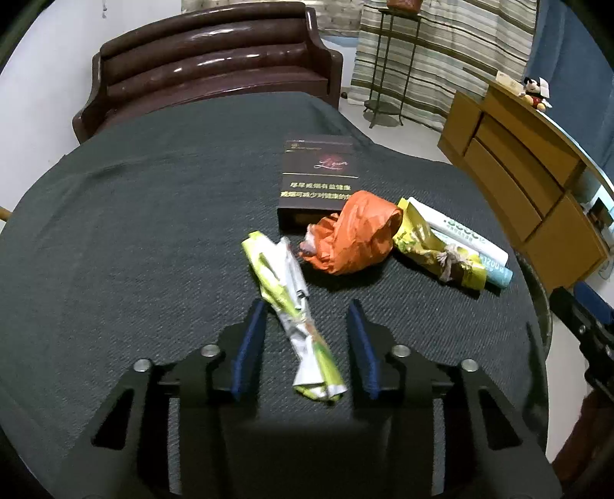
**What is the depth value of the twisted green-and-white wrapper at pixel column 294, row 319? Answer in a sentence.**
From the lens, the twisted green-and-white wrapper at pixel column 294, row 319 is about 114 millimeters away.

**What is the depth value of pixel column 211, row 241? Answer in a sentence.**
From the lens, pixel column 211, row 241 is about 153 millimeters away.

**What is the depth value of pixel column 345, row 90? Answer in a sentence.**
From the lens, pixel column 345, row 90 is about 1813 millimeters away.

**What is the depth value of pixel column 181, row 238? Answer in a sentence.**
From the lens, pixel column 181, row 238 is about 154 millimeters away.

